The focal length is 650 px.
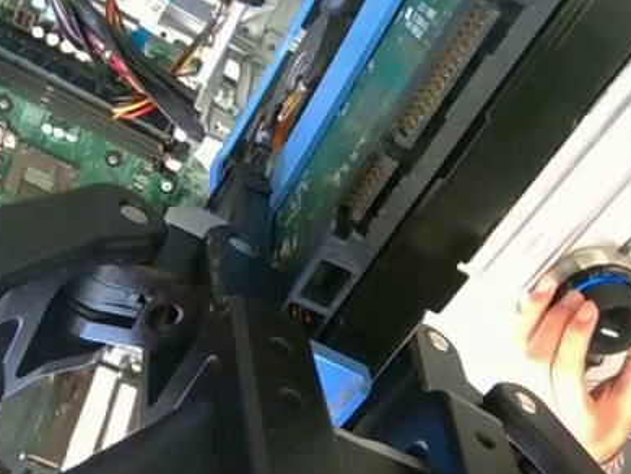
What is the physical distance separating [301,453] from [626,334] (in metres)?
0.452

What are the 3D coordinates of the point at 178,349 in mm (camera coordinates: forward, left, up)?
(106, 23, -19)

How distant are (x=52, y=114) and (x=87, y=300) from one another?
33.8cm

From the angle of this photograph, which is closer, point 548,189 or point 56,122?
point 56,122

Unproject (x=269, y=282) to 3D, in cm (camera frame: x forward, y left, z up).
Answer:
(11.4, 0.8, -0.8)

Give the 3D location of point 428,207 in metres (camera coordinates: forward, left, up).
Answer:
(0.110, -0.019, 0.005)

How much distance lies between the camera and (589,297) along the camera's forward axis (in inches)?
18.30

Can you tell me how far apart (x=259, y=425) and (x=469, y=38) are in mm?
66

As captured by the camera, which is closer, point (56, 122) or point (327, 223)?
point (327, 223)

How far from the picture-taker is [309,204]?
0.125 meters

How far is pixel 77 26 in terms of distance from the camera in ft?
1.060

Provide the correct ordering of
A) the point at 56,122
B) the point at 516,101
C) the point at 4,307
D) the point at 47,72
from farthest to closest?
the point at 56,122 > the point at 47,72 > the point at 516,101 > the point at 4,307

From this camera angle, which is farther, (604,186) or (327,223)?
(604,186)

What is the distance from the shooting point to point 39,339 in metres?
0.095

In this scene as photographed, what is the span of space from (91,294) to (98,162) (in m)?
0.342

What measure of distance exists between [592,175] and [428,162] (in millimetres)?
395

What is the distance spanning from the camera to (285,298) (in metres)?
0.115

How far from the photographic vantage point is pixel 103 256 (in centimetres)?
9.5

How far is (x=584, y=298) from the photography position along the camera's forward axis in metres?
0.466

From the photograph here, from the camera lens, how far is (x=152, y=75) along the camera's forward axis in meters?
0.325

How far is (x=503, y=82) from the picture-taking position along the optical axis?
101 mm

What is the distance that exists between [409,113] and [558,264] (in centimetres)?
42.0

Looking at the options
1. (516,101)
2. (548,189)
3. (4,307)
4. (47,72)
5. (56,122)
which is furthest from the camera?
(548,189)
